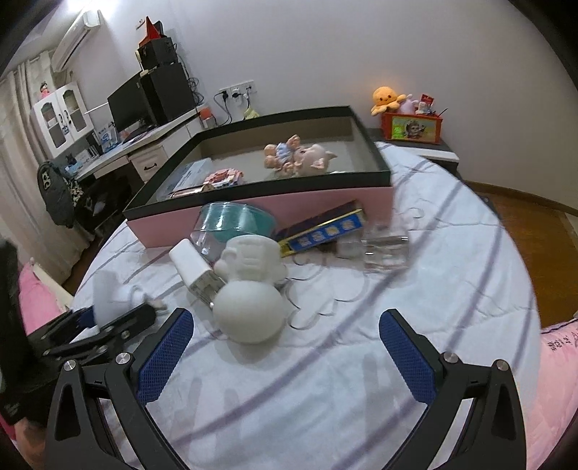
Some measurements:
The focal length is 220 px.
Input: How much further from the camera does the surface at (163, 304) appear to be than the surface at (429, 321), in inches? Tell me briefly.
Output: 1.9 in, approximately.
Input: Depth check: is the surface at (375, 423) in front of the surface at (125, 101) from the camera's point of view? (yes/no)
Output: Yes
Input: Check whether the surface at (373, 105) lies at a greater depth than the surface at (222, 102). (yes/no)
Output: No
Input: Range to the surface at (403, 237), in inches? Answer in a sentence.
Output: The depth is 6.1 in.
